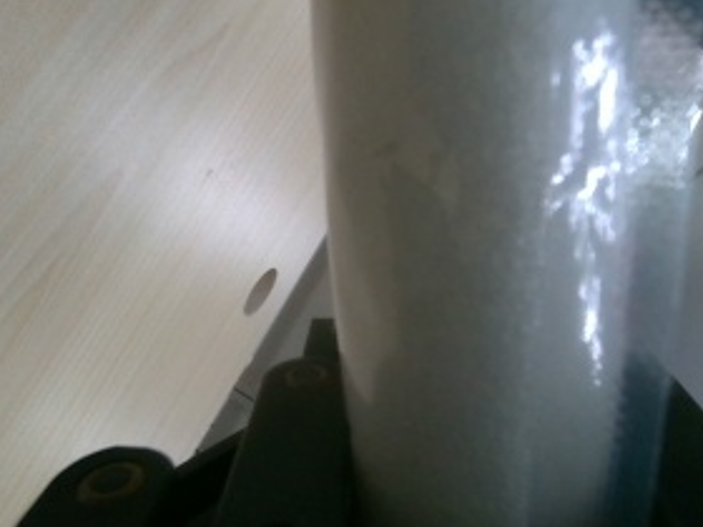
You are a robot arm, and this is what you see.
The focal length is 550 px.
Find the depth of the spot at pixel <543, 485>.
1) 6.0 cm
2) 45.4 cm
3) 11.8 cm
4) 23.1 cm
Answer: 1
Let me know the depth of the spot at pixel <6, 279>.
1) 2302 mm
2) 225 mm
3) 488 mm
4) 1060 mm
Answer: 2
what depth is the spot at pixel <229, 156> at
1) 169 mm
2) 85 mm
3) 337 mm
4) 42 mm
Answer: 3
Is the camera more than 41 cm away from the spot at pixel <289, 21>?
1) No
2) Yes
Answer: 1
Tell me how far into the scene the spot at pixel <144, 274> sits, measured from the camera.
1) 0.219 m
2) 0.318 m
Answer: 2
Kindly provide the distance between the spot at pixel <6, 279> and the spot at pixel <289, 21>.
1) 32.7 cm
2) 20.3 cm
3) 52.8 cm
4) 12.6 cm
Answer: 2
